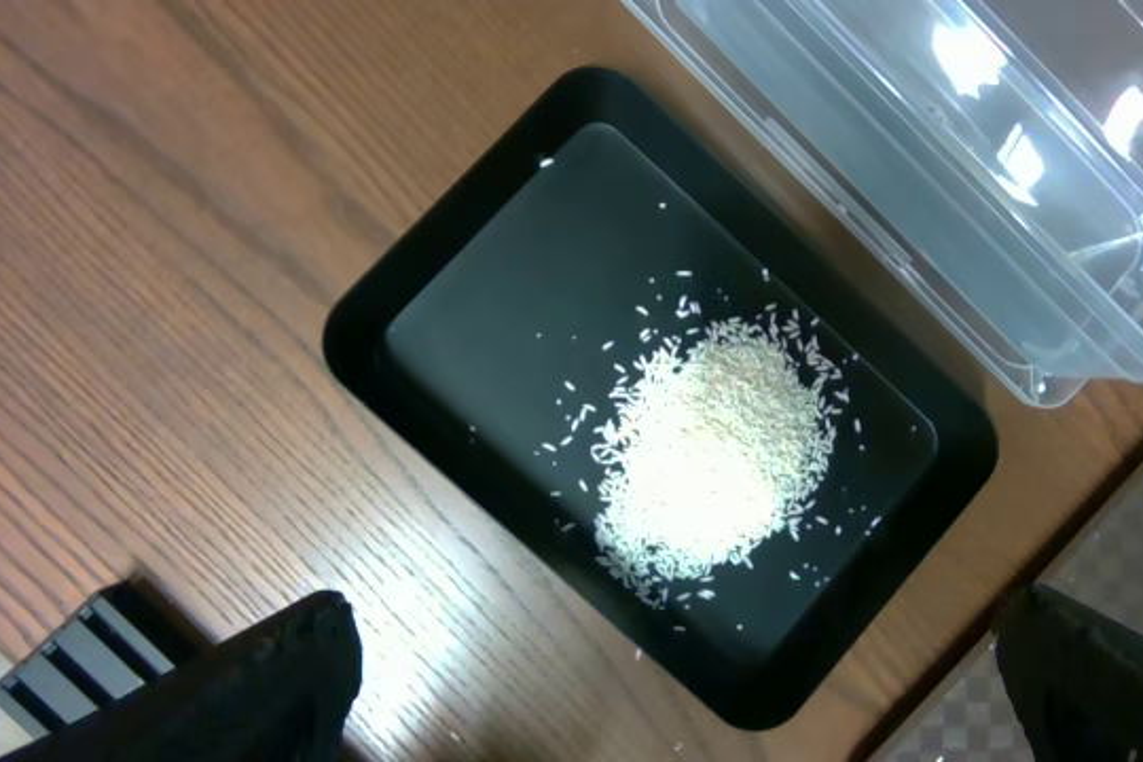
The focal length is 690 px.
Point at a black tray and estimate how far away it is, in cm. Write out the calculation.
Location: (595, 208)
Opposite edges: (446, 195), (887, 596)
Size in the image = sqrt((887 - 446)^2 + (596 - 195)^2) = 596 px
Actual size: about 28.7 cm
Distance = focal length * actual size / size in the image = 690 * 28.7 / 596 = 33.2 cm
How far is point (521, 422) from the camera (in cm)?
34.0
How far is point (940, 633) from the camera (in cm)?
35.7
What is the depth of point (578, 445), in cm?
34.2
